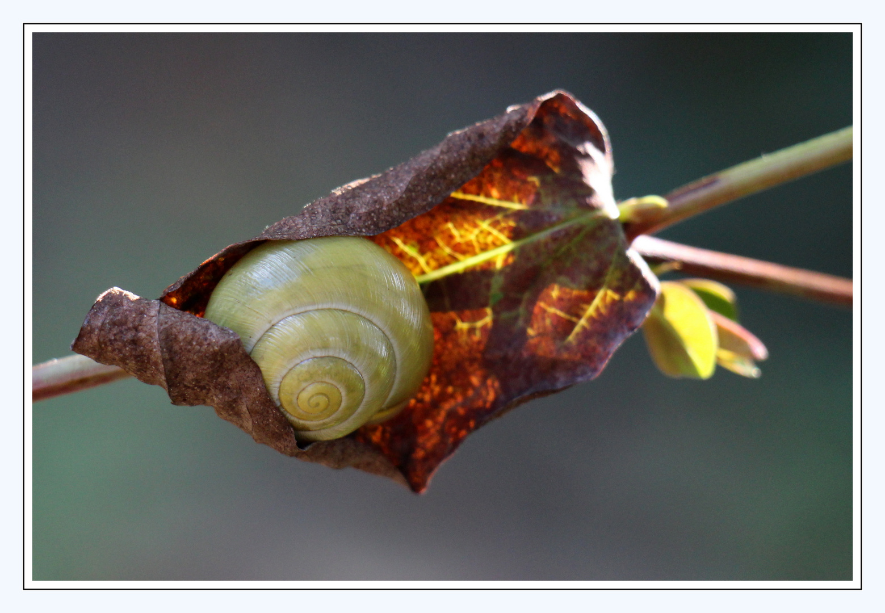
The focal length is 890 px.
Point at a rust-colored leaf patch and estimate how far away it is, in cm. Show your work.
Location: (473, 273)
Opposite edges: (101, 362), (619, 225)
Size in the image = √((619 - 101)² + (362 - 225)²) = 536 px
Actual size ≈ 4.9 cm
Distance from the camera = focal length · actual size / size in the image = 890 · 4.9 / 536 = 8.1 cm
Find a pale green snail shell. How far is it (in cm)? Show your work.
Location: (329, 330)
Opposite edges: (239, 261), (412, 394)
Size in the image = √((412 - 239)² + (394 - 261)²) = 218 px
Actual size ≈ 1.7 cm
Distance from the camera = focal length · actual size / size in the image = 890 · 1.7 / 218 = 6.9 cm
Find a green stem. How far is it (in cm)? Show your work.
Location: (746, 180)
Opposite edges: (624, 228), (852, 138)
Size in the image = √((852 - 624)² + (228 - 138)²) = 245 px
Actual size ≈ 2.3 cm
Distance from the camera = focal length · actual size / size in the image = 890 · 2.3 / 245 = 8.4 cm
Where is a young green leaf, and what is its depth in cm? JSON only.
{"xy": [682, 334], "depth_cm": 8.9}
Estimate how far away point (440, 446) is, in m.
0.08
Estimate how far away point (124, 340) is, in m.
0.07
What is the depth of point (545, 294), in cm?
8.3
